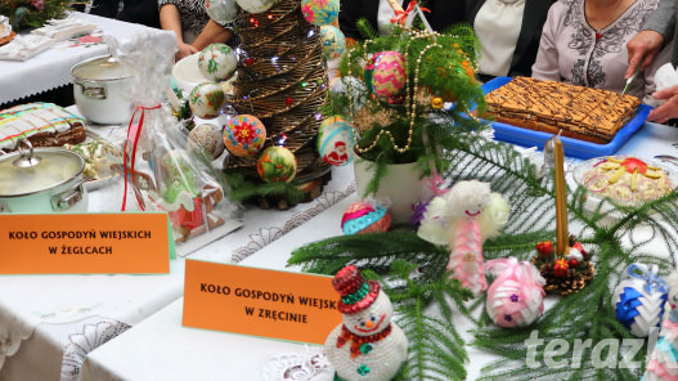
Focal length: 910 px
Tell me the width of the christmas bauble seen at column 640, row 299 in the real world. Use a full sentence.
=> From the image, the width of the christmas bauble seen at column 640, row 299 is estimated at 0.3 feet.
